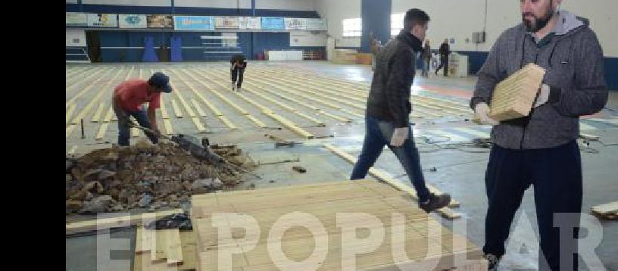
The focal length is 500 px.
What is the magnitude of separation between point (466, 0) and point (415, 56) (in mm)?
18853

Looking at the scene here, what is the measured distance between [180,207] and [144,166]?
1.03 m

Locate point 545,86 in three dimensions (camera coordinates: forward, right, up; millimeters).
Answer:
(2426, 1191, 246)

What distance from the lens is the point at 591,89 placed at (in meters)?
2.45

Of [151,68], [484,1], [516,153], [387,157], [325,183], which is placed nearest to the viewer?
[516,153]

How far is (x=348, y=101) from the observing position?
42.8ft

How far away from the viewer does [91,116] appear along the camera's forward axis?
1076 centimetres

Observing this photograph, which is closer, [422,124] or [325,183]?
[325,183]

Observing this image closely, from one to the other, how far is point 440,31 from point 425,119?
14451 mm

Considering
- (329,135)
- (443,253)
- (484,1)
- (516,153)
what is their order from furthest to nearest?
(484,1), (329,135), (516,153), (443,253)

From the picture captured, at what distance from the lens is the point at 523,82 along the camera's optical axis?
7.88ft

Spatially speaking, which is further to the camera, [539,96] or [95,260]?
[95,260]

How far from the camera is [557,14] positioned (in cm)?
256

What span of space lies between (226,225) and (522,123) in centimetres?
170

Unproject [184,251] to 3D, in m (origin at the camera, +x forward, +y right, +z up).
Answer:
(3.92, -0.95, -0.89)

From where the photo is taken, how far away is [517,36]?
9.01 feet

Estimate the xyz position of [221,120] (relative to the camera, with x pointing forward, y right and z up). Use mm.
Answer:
(10275, -1755, 299)

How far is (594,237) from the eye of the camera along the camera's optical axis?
405cm

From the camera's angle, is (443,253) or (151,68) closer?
(443,253)

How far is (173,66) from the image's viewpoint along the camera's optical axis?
29766 mm

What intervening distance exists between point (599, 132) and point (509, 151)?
7.03 metres

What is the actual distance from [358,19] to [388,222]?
99.2 feet

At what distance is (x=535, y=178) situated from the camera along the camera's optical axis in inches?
106
